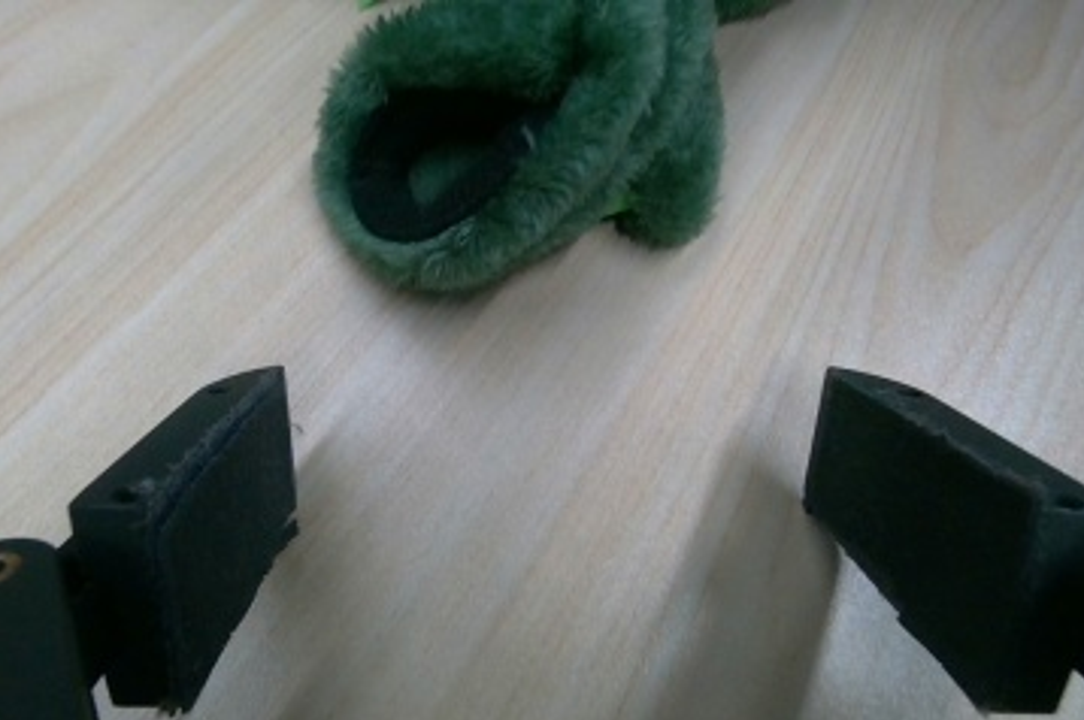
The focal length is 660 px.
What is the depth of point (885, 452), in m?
0.074
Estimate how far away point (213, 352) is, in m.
0.114
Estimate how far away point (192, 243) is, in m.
0.124
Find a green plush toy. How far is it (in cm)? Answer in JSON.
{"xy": [522, 113], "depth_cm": 10.7}
